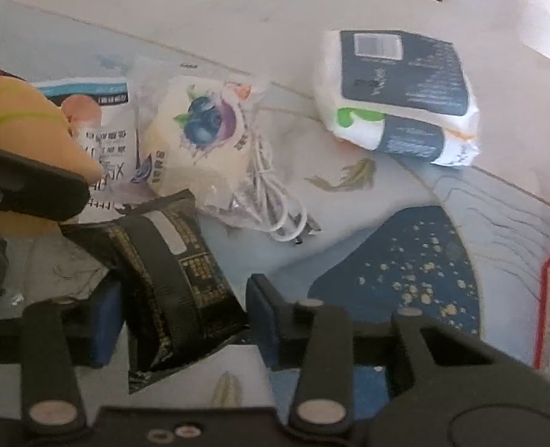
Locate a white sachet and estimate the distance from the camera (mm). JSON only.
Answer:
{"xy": [101, 124], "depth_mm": 259}

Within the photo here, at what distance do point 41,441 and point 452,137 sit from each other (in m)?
0.288

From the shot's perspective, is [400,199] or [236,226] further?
[400,199]

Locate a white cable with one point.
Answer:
(272,198)

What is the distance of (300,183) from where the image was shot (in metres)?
0.273

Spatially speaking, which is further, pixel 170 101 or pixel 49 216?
pixel 170 101

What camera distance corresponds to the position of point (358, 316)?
0.744 ft

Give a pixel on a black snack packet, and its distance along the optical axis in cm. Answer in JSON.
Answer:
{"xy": [174, 283], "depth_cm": 13.4}

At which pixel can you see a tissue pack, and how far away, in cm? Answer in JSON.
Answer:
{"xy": [394, 94], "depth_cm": 28.7}

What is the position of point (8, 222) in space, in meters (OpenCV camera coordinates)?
(-0.091, 0.001, 0.138)

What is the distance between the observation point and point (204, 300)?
0.137 meters

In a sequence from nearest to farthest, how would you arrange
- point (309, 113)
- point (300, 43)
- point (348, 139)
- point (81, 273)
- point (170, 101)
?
point (81, 273) → point (170, 101) → point (348, 139) → point (309, 113) → point (300, 43)

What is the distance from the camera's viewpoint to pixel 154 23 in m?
0.354

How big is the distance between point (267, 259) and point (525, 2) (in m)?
1.146

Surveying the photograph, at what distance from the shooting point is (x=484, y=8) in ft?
3.343

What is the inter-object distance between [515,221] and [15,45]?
1.341 feet

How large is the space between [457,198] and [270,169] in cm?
13.1

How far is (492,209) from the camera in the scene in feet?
0.965

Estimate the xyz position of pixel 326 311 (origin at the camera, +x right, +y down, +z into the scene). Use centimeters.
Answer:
(1.2, 1.9, 10.0)

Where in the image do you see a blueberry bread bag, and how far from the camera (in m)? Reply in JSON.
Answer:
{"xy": [199, 137], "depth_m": 0.223}

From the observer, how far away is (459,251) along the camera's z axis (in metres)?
0.266

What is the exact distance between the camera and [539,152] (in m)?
0.351
